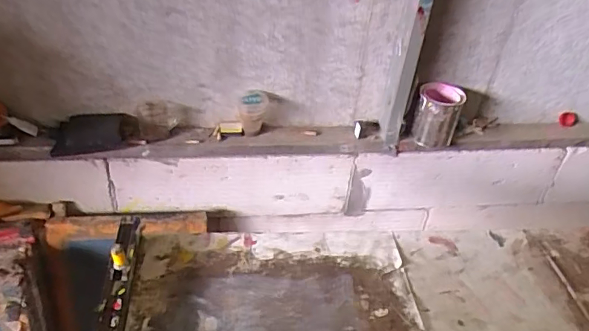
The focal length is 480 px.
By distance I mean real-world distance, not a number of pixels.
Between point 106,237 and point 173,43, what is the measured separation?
0.502 m

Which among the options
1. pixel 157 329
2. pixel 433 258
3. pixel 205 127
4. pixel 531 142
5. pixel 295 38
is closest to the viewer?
pixel 157 329

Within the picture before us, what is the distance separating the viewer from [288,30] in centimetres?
102.7

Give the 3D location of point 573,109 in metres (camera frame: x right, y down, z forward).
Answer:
(0.778, -0.156, 1.330)

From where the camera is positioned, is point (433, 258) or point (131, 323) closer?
point (131, 323)

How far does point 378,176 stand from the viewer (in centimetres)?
126.5

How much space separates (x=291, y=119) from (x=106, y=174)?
466mm

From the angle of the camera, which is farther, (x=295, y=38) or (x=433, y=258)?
(x=295, y=38)

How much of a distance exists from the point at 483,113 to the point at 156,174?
875mm

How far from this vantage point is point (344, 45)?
111.2 cm

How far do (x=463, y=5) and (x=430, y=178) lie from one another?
45.6cm

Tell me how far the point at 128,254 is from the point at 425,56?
0.822 m

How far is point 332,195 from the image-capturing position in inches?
50.12

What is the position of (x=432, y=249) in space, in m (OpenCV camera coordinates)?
(0.204, 0.124, 0.705)

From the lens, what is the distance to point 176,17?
101.5 cm

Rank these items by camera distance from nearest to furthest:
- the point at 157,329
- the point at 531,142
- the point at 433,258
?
1. the point at 157,329
2. the point at 433,258
3. the point at 531,142

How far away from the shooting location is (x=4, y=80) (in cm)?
103.2

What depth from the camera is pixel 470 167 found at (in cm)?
129.8

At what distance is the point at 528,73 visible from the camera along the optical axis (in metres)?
1.249

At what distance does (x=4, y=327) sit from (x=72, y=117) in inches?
18.40

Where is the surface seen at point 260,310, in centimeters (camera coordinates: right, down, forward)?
(-4.2, 18.3, 60.2)

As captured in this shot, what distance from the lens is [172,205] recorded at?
118.3 centimetres

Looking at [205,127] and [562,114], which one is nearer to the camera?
[205,127]
